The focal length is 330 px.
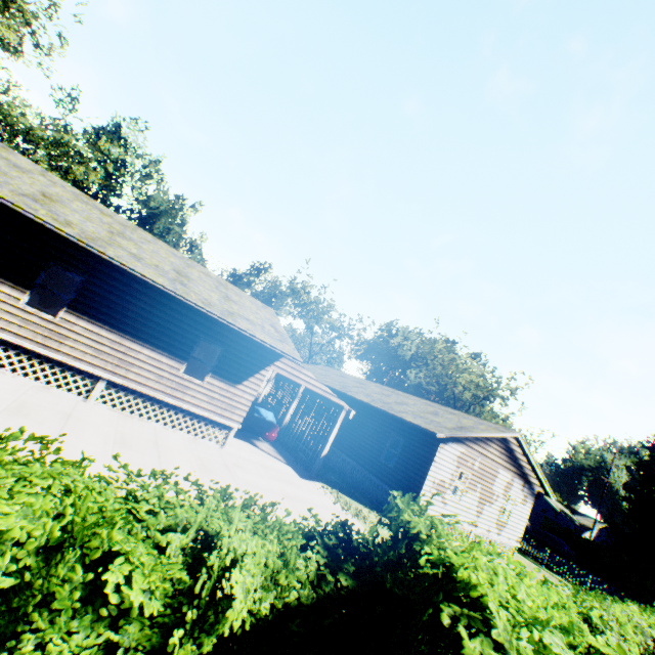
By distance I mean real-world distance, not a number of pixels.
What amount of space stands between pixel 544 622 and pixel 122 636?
3.06 metres

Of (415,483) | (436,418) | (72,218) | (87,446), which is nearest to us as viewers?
(87,446)

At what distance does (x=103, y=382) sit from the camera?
11.0 meters

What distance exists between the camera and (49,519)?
2080mm

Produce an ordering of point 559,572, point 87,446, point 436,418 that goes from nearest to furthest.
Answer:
point 87,446 < point 436,418 < point 559,572

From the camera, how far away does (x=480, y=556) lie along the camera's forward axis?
3139 mm

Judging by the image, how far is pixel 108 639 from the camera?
2520mm

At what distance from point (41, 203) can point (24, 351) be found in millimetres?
4539

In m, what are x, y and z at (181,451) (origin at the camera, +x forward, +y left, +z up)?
(10.73, 4.78, -4.07)

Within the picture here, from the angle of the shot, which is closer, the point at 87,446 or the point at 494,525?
the point at 87,446

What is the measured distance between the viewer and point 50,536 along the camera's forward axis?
2014 mm

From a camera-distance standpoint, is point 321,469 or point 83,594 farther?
point 321,469

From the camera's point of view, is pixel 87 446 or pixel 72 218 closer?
pixel 87 446

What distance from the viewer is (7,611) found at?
208 centimetres

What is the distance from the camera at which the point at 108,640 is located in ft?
7.94

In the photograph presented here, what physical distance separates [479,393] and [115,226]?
74.7m

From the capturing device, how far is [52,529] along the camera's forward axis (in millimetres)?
2043

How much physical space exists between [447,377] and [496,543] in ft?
172

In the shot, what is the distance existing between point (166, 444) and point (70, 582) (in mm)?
9650

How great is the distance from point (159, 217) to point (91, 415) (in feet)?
251

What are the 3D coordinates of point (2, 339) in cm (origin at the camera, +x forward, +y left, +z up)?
(970, 962, -35)

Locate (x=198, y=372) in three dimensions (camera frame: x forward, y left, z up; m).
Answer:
(21.95, 8.68, -2.98)

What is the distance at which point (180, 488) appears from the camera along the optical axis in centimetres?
352
